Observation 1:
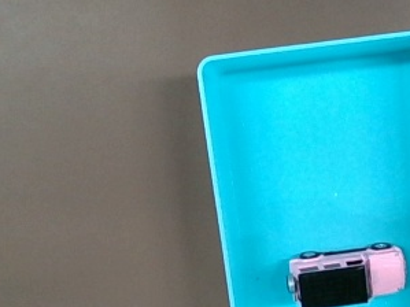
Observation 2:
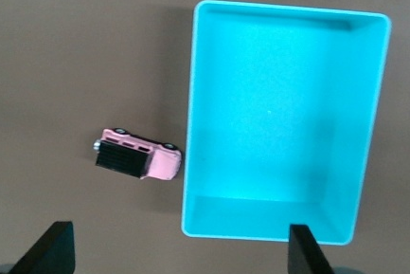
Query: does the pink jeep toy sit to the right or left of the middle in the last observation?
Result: Left.
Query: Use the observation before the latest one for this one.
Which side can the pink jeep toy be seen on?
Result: Right.
